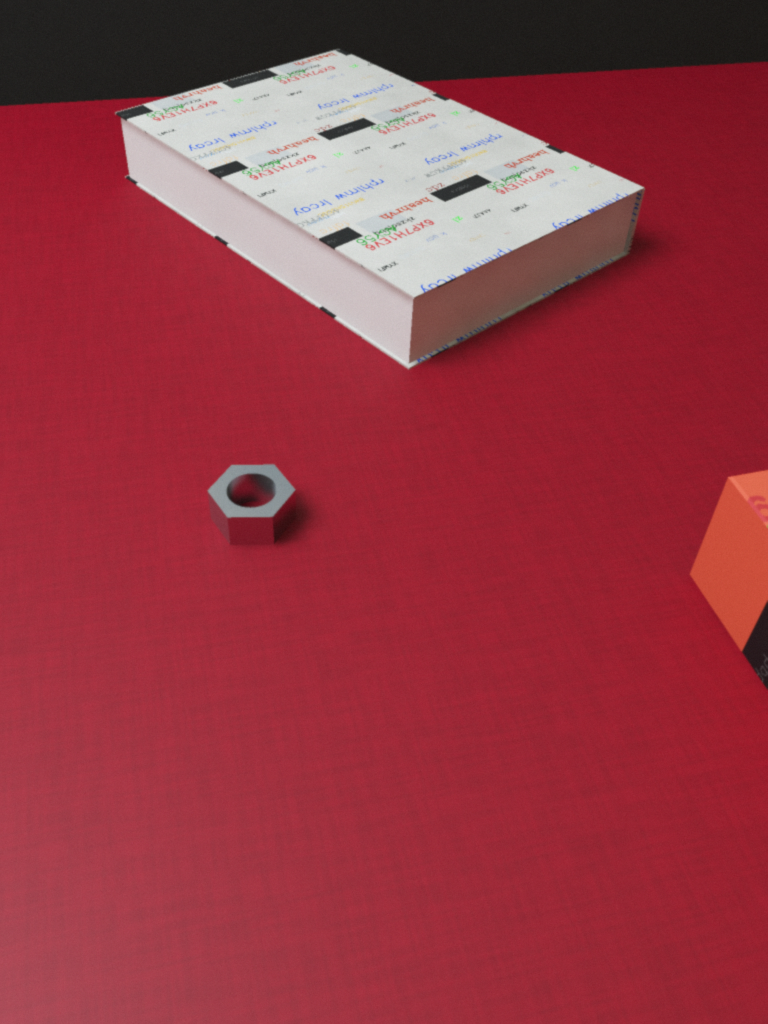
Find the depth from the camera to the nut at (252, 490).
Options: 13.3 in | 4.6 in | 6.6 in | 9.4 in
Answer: 13.3 in
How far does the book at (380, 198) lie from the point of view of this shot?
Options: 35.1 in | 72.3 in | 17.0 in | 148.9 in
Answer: 17.0 in
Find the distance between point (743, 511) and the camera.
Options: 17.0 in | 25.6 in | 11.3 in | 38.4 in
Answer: 11.3 in
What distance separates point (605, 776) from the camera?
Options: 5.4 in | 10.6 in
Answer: 10.6 in
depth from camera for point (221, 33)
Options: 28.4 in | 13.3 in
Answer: 28.4 in
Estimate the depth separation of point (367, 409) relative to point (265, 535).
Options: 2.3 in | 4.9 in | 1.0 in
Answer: 2.3 in
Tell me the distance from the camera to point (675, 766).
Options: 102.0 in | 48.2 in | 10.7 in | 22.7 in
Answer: 10.7 in
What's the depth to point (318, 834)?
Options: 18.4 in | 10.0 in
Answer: 10.0 in
